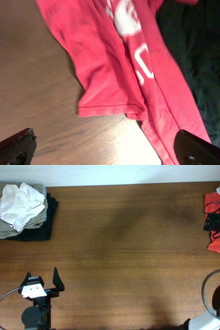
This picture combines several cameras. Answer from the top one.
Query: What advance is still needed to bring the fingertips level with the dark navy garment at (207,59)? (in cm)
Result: 22.6cm ahead.
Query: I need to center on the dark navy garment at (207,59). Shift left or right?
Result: right
